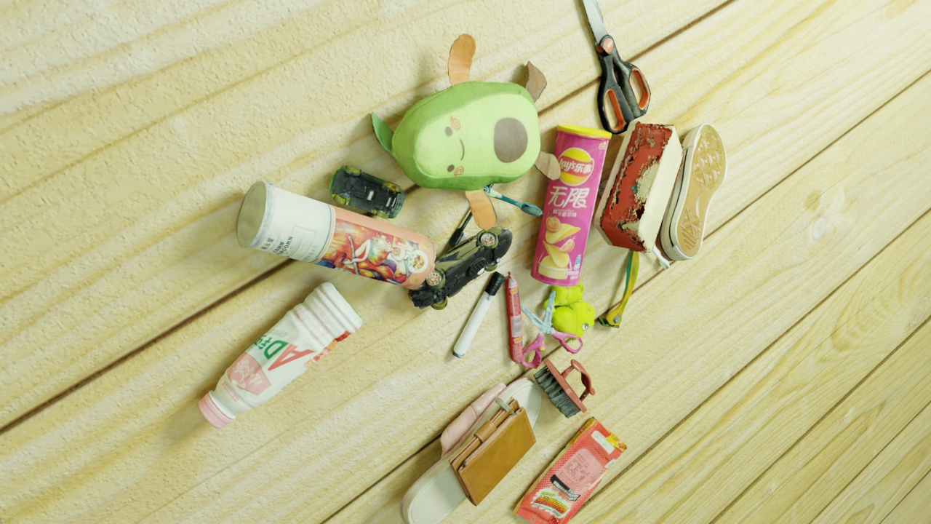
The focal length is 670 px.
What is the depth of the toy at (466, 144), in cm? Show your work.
Opposite edges: (448, 54), (558, 177)
Physical size across the view ≈ 19.3 cm
Size in pixels = √((558 − 448)² + (177 − 54)²) = 165 px
Distance = focal length × physical size ÷ size in pixels = 670 × 19.3 ÷ 165 = 78.4 cm
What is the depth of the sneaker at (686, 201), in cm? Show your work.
Opposite edges: (710, 125), (673, 261)
Physical size across the view ≈ 21.1 cm
Size in pixels = √((710 − 673)² + (261 − 125)²) = 141 px
Distance = focal length × physical size ÷ size in pixels = 670 × 21.1 ÷ 141 = 100.3 cm
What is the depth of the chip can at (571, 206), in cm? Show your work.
Opposite edges: (583, 126), (554, 285)
Physical size across the view ≈ 21.8 cm
Size in pixels = √((583 − 554)² + (285 − 126)²) = 162 px
Distance = focal length × physical size ÷ size in pixels = 670 × 21.8 ÷ 162 = 90.2 cm
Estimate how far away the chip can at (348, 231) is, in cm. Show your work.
Opposite edges: (239, 211), (434, 260)
Physical size across the view ≈ 22.4 cm
Size in pixels = √((434 − 239)² + (260 − 211)²) = 201 px
Distance = focal length × physical size ÷ size in pixels = 670 × 22.4 ÷ 201 = 74.7 cm
